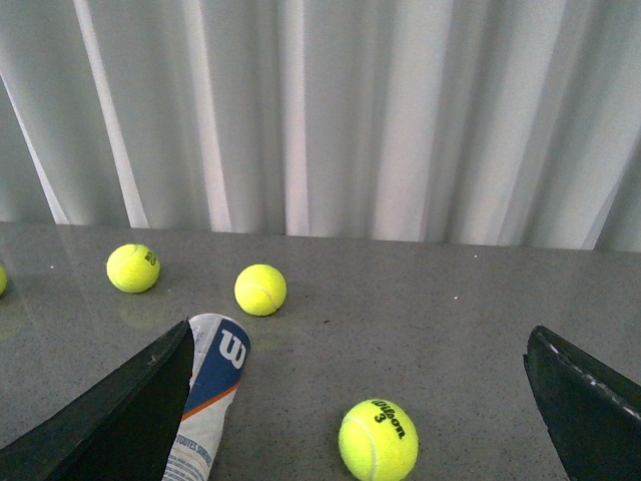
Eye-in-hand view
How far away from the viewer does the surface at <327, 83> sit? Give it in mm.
586 millimetres
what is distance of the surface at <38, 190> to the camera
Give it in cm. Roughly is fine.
72 centimetres
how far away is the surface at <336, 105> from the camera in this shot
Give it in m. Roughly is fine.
0.61 metres
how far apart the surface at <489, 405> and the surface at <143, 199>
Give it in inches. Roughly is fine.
24 inches
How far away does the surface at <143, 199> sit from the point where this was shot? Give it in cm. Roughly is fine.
70 centimetres
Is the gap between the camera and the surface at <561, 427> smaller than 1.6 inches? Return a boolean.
false
